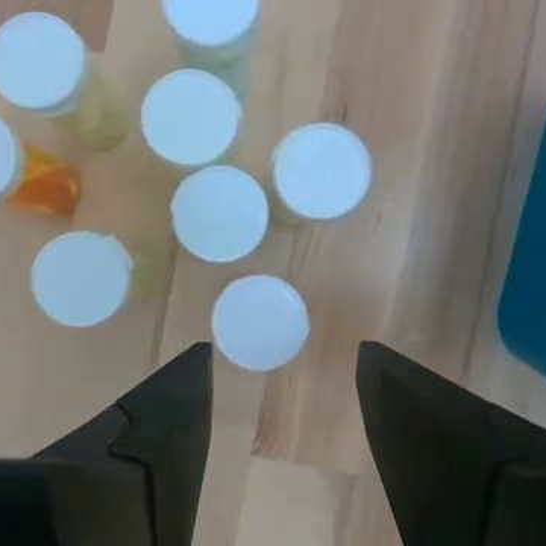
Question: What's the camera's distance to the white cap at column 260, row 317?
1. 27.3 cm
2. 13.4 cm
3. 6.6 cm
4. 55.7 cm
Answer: 2

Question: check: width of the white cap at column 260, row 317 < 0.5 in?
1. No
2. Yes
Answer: 1

